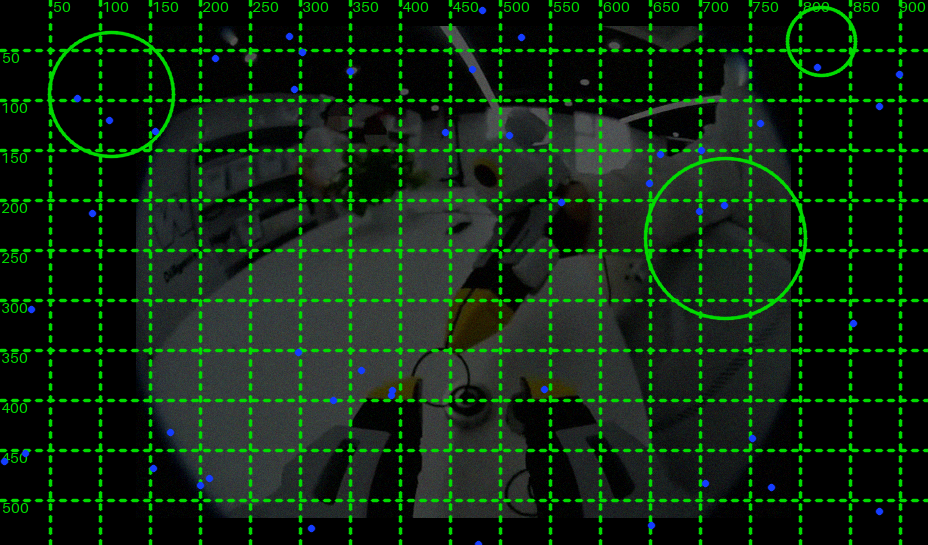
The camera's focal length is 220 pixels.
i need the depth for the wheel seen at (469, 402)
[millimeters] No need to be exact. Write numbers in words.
One hundred fifty-six millimetres
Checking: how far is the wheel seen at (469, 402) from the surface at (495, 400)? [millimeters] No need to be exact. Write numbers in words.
Thirty-two millimetres
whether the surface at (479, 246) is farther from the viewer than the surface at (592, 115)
No
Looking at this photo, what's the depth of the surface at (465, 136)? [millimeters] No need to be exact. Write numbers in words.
Four thousand ninety-four millimetres
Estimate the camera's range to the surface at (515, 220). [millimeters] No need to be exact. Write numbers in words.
One hundred eighty-five millimetres
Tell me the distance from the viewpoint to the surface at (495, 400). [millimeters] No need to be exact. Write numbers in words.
One hundred seventy-four millimetres
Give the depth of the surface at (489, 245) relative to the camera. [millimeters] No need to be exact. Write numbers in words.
One hundred ninety-three millimetres
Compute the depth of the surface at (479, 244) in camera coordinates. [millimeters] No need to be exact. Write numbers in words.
Five hundred eight millimetres
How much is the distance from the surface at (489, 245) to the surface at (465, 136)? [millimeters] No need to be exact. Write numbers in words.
Four thousand nine hundred eighty-seven millimetres
